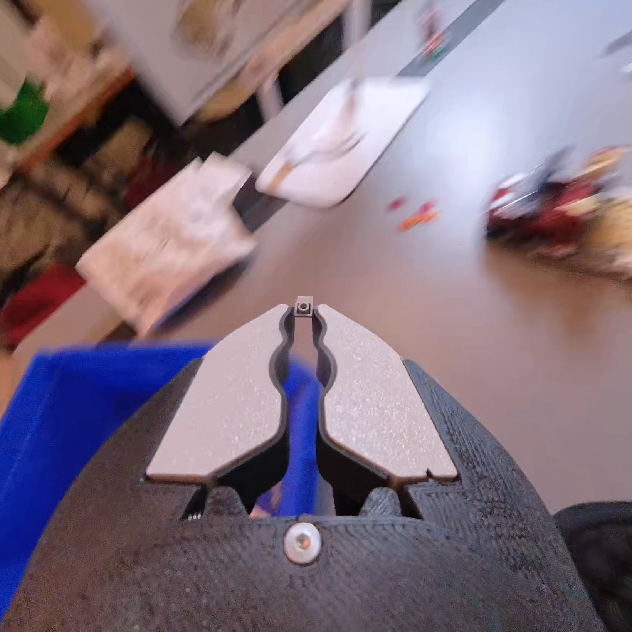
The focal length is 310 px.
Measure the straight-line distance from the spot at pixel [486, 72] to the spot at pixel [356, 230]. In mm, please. 272 mm
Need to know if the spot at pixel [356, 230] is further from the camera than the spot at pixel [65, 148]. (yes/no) no
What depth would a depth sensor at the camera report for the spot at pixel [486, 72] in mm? 420 mm
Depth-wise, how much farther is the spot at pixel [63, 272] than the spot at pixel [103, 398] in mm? 1254 mm
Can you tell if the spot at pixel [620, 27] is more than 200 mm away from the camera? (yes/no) yes
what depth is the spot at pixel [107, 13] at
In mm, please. 233 mm
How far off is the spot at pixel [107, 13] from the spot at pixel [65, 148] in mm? 1452 mm
